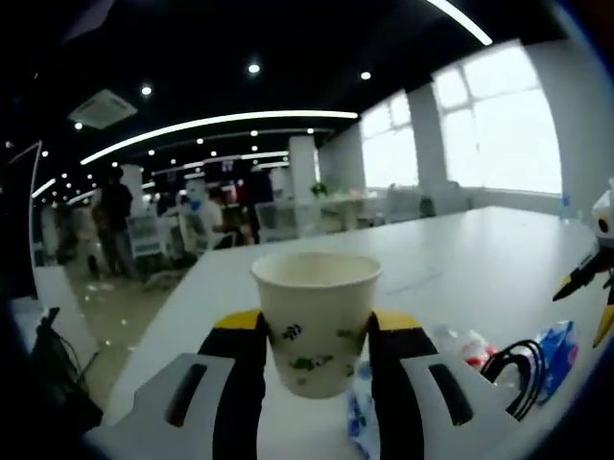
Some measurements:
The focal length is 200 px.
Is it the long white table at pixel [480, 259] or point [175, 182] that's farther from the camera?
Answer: point [175, 182]
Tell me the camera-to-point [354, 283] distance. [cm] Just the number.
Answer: 7.6
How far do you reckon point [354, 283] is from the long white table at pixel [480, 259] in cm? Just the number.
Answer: 63.0
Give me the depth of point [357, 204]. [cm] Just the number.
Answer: 314.7
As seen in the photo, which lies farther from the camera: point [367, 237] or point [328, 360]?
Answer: point [367, 237]
